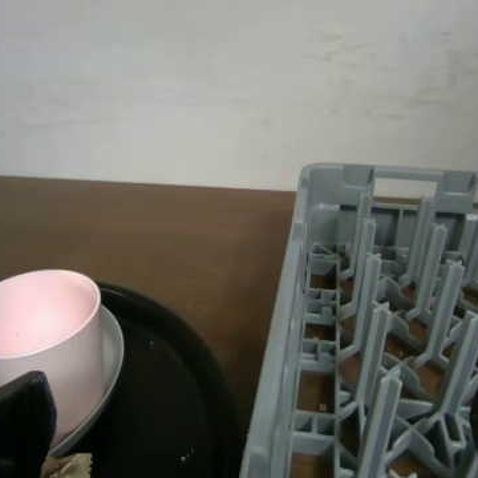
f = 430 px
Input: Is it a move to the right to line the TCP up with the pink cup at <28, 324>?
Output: no
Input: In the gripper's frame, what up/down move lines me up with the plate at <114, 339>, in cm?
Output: down by 12.7 cm
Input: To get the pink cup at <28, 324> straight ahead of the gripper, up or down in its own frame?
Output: down
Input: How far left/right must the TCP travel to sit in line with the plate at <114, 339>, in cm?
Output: left by 10.5 cm
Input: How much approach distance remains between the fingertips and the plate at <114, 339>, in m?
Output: 0.184 m
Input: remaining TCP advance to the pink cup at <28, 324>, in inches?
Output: 6.1 in
